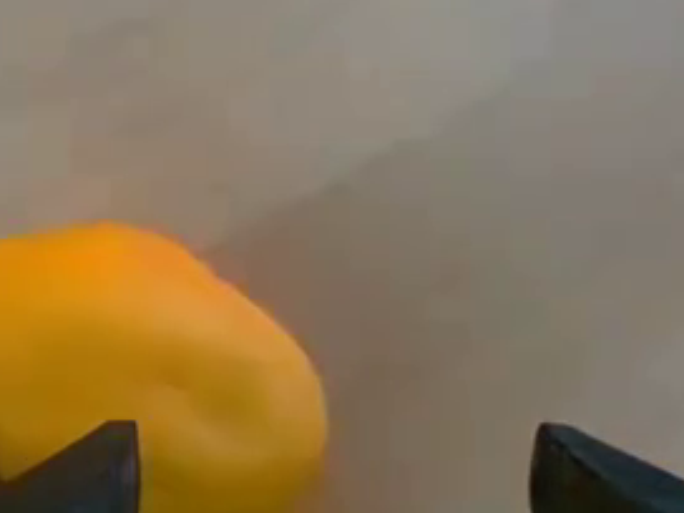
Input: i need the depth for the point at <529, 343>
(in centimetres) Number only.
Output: 19.8
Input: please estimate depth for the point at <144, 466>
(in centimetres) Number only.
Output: 13.5
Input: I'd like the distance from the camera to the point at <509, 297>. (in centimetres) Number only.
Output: 19.5
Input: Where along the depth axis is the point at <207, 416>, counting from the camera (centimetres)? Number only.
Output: 13.9
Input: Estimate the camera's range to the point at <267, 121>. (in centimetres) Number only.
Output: 17.5
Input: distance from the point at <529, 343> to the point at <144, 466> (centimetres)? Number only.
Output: 10.1
